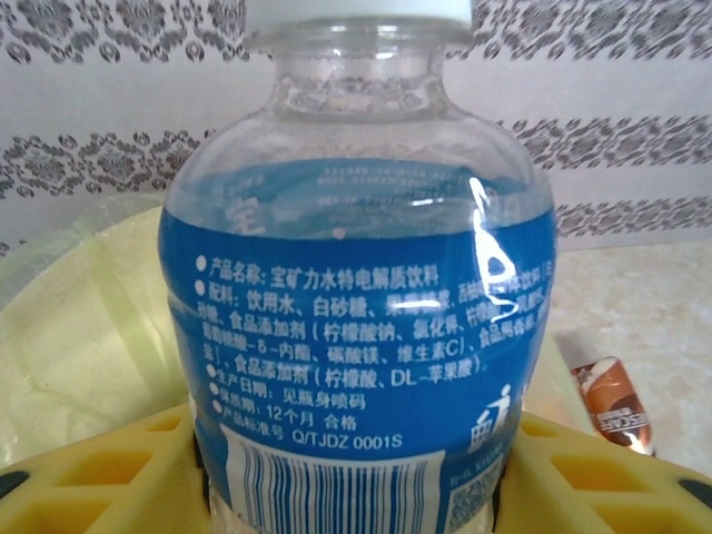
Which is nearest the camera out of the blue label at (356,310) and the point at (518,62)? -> blue label at (356,310)
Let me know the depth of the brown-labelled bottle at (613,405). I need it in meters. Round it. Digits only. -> 0.47
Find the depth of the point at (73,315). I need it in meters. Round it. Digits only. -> 0.24
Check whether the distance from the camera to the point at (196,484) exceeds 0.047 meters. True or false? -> true
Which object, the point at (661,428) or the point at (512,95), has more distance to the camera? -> point at (661,428)
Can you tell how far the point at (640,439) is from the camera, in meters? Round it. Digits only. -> 0.45
